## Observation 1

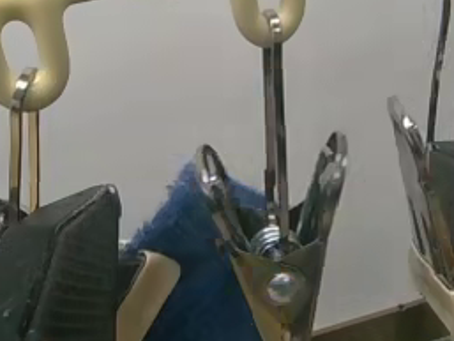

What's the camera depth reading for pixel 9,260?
~0.081 meters
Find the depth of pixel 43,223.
~0.088 meters
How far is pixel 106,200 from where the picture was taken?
~0.103 meters
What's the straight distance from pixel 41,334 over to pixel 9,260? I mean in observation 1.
~0.013 meters
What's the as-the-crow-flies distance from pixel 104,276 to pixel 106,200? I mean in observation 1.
~0.013 meters
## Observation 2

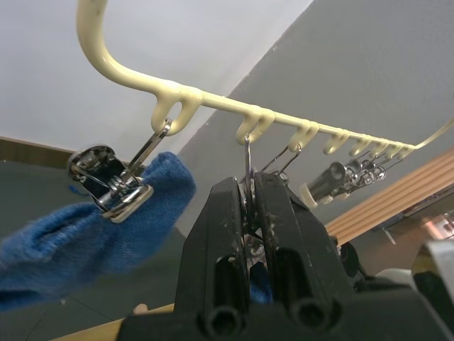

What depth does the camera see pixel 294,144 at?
~0.184 meters
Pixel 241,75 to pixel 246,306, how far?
~0.997 meters
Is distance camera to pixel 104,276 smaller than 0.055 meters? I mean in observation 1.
No
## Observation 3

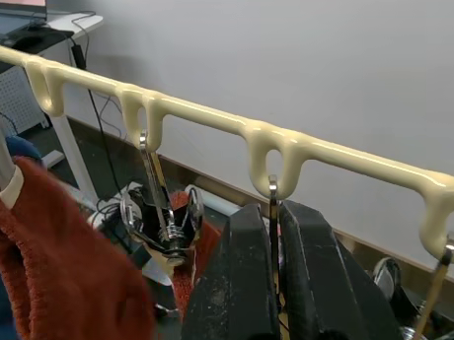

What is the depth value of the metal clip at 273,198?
~0.119 meters
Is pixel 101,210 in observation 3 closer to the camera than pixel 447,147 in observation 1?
No
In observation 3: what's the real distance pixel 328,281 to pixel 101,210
~1.230 meters
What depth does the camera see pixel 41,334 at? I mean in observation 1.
~0.071 meters
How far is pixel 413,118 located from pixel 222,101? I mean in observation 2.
~0.668 meters
